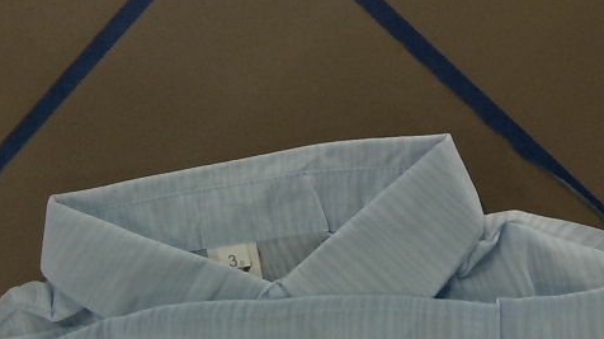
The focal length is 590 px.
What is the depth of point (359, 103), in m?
0.285
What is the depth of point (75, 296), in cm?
29.6
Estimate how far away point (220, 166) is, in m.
0.289
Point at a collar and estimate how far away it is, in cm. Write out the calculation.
Location: (393, 199)
Opposite edges: (43, 240), (482, 212)
Size in pixels = √((482 − 43)² + (240 − 212)²) = 440 px
True size ≈ 21.7 cm
Distance from the camera = focal length × true size / size in pixels = 590 × 21.7 / 440 = 29.1 cm
